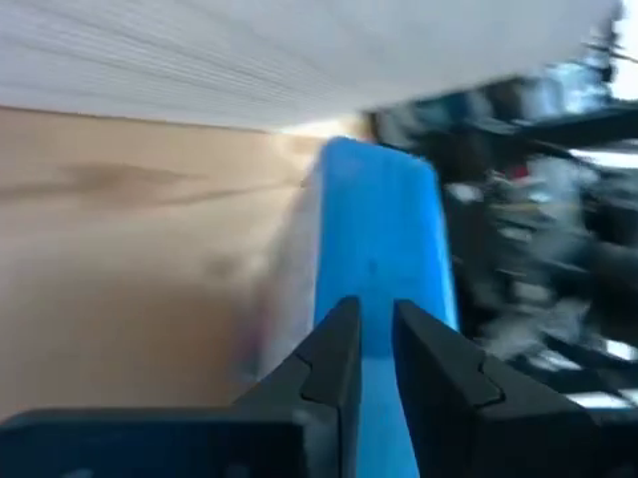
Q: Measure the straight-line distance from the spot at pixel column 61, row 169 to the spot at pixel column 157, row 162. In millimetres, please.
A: Around 51mm.
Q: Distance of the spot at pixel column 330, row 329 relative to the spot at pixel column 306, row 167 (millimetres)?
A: Roughly 297mm in a straight line.
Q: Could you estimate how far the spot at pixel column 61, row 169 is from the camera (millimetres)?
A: Roughly 166mm.
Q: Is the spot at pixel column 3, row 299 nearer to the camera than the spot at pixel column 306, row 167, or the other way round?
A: It's the spot at pixel column 3, row 299.
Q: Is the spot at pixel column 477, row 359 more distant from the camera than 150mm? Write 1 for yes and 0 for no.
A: 0
